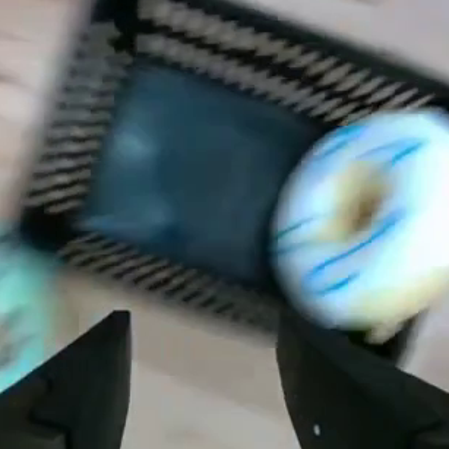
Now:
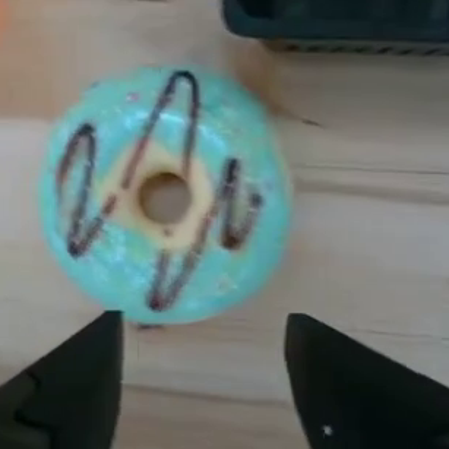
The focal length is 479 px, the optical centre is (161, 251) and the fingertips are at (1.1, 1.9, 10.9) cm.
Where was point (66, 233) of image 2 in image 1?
out of view
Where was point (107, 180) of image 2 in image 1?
out of view
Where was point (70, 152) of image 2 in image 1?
out of view
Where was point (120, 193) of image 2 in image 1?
out of view
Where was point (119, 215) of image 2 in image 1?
out of view
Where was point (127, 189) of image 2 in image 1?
out of view
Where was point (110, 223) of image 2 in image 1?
out of view
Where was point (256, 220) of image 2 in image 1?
[19, 353]
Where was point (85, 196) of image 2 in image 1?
out of view
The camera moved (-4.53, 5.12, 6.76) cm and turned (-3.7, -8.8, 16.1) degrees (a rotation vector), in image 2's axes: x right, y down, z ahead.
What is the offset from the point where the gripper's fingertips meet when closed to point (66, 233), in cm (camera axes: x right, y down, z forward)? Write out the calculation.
Same point in image 1: out of view, so can't triangulate
Depth by eye ≈ 15.1 cm
Right of the camera = (x - centre x) × depth / focal length = (66 - 161) × 15.1 / 479 = -3.0 cm
Down from the camera = (y - centre y) × depth / focal length = (233 - 251) × 15.1 / 479 = -0.6 cm
Offset = (right, down, depth) - fingertips = (-3.0, -0.6, 15.1) - (1.1, 1.9, 10.9) = (-4.1, -2.5, 4.2) cm
Would closing now pinch that exact spot? no
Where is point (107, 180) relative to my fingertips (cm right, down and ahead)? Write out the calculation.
Same point in image 1: out of view, so can't triangulate
Depth by eye ≈ 14.7 cm
Right of the camera = (x - centre x) × depth / focal length = (107 - 161) × 14.7 / 479 = -1.7 cm
Down from the camera = (y - centre y) × depth / focal length = (180 - 251) × 14.7 / 479 = -2.2 cm
Offset = (right, down, depth) - fingertips = (-1.7, -2.2, 14.7) - (1.1, 1.9, 10.9) = (-2.8, -4.1, 3.8) cm
Would closing now pinch that exact spot? no
